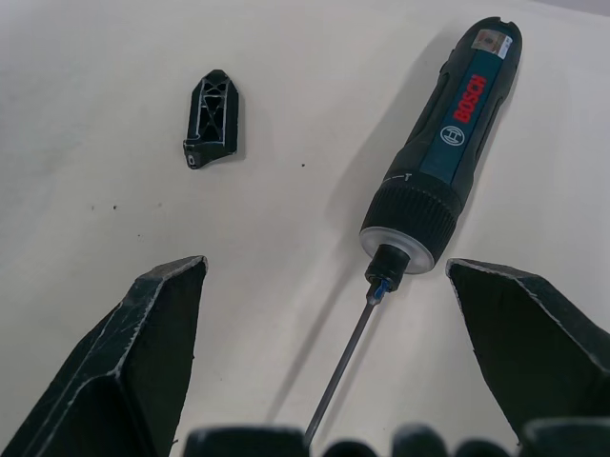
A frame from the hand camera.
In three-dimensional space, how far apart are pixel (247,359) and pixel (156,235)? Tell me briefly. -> ~75 mm
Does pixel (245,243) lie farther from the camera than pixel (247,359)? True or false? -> True.
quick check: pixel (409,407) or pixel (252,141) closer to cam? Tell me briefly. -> That would be pixel (409,407).
